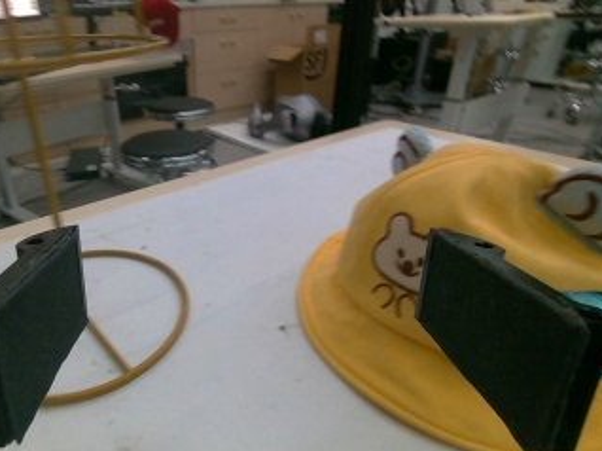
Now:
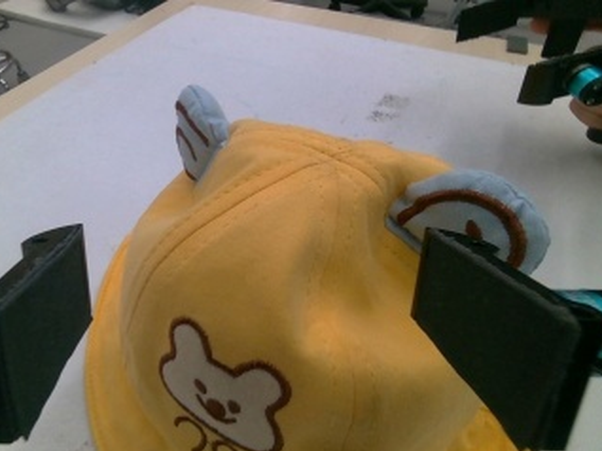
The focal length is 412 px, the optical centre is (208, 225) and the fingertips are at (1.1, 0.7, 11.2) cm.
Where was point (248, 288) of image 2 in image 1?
[442, 194]
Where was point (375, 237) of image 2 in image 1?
[524, 205]
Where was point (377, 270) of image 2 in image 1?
[522, 221]
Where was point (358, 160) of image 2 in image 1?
[517, 158]
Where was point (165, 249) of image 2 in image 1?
[392, 183]
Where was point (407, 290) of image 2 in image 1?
[545, 237]
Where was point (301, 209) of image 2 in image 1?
[477, 167]
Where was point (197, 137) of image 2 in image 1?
[412, 152]
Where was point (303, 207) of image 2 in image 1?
[478, 167]
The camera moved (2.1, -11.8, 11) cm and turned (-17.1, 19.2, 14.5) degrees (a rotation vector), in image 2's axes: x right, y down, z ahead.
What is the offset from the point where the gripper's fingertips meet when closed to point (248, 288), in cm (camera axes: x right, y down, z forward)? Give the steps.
In image 1: (442, 194)
Lens distortion: small
Corrected for the turn = (442, 194) rotated by (17.1, -19.2, -14.5) degrees = (266, 35)
Shift in y = 35 - 288 = -253 px
Pixels from centre = 35 - 225 = -190 px
Depth = (focal length * move down - pixels from centre * move ahead) / shift = (412 * (-11.8) - (-190) * 11) / (-253) = (-4861.6 - (-2090)) / (-253) = -2771.6 / (-253) = 11.0 cm
Right of the camera = (x - centre x) * depth / focal length = (248 - 208) * 11.0 / 412 = 1.1 cm
Down from the camera = (y - centre y) * depth / focal length = (288 - 225) * 11.0 / 412 = 1.7 cm
Offset = (right, down, depth) - fingertips = (1.1, 1.7, 11.0) - (1.1, 0.7, 11.2) = (0.0, 1.0, -0.2) cm
Between the fingers? yes
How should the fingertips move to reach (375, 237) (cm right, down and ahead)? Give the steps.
In image 1: (524, 205)
Lens distortion: small
Corrected for the turn = (524, 205) rotated by (17.1, -19.2, -14.5) degrees = (333, 34)
Shift in y = 34 - 237 = -203 px
Pixels from centre = 34 - 225 = -191 px
Depth = (focal length * move down - pixels from centre * move ahead) / shift = (412 * (-11.8) - (-191) * 11) / (-203) = (-4861.6 - (-2101)) / (-203) = -2760.6 / (-203) = 13.6 cm
Right of the camera = (x - centre x) * depth / focal length = (375 - 208) * 13.6 / 412 = 5.5 cm
Down from the camera = (y - centre y) * depth / focal length = (237 - 225) * 13.6 / 412 = 0.4 cm
Offset = (right, down, depth) - fingertips = (5.5, 0.4, 13.6) - (1.1, 0.7, 11.2) = (4.4, -0.3, 2.4) cm
Between the fingers? no
